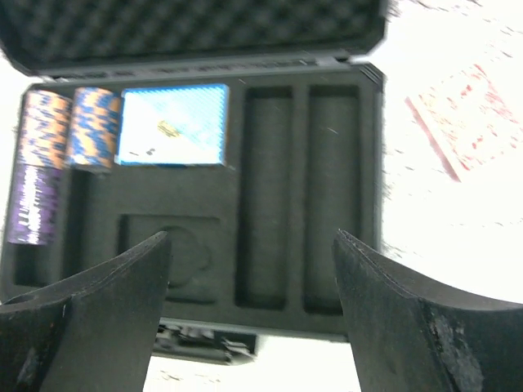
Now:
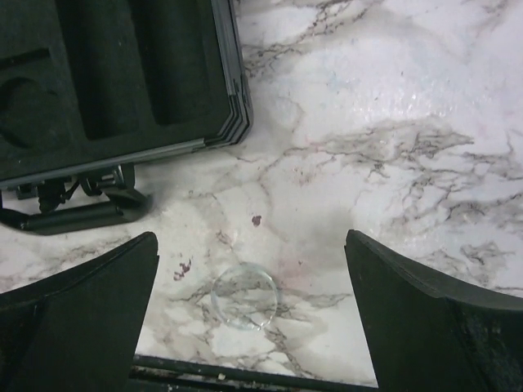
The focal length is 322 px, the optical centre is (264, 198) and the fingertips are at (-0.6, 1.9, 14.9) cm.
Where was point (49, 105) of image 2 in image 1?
[200, 257]
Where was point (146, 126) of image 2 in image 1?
[293, 310]
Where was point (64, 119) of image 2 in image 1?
[212, 276]
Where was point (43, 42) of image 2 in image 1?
[218, 213]
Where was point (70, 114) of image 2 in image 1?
[222, 276]
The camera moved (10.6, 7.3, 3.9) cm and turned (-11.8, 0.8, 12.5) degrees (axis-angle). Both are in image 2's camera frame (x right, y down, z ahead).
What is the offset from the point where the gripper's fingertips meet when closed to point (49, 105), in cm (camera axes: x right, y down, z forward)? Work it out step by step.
Match in image 1: (200, 257)
Lens distortion: small
Corrected for the turn = (200, 257) rotated by (11.8, -0.8, -12.5) degrees = (204, 203)
Shift in x = 204 - 49 = 155 px
Pixels from centre = 204 - 264 = -60 px
Depth = (focal length * move right - pixels from centre * move ahead) / shift = (322 * 10.6 - (-60) * 3.9) / 155 = (3413.2 - (-234)) / 155 = 3647.2 / 155 = 23.5 cm
Right of the camera: about -15.9 cm
Down from the camera: about -6.9 cm
From the fingertips = (right, down, depth) - fingertips = (-15.9, -6.9, 23.5) - (-0.6, 1.9, 14.9) = (-15.3, -8.8, 8.6) cm
Between the fingers? no
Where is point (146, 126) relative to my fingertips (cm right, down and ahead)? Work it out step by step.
Match in image 1: (293, 310)
Lens distortion: small
Corrected for the turn = (293, 310) rotated by (11.8, -0.8, -12.5) degrees = (303, 232)
Shift in x = 303 - 146 = 157 px
Pixels from centre = 303 - 264 = 39 px
Depth = (focal length * move right - pixels from centre * move ahead) / shift = (322 * 10.6 - 39 * 3.9) / 157 = (3413.2 - 152.1) / 157 = 3261.1 / 157 = 20.8 cm
Right of the camera = (x - centre x) * depth / focal length = (146 - 264) * 20.8 / 322 = -7.6 cm
Down from the camera = (y - centre y) * depth / focal length = (126 - 198) * 20.8 / 322 = -4.7 cm
From the fingertips = (right, down, depth) - fingertips = (-7.6, -4.7, 20.8) - (-0.6, 1.9, 14.9) = (-7.0, -6.6, 5.9) cm
Between the fingers? no
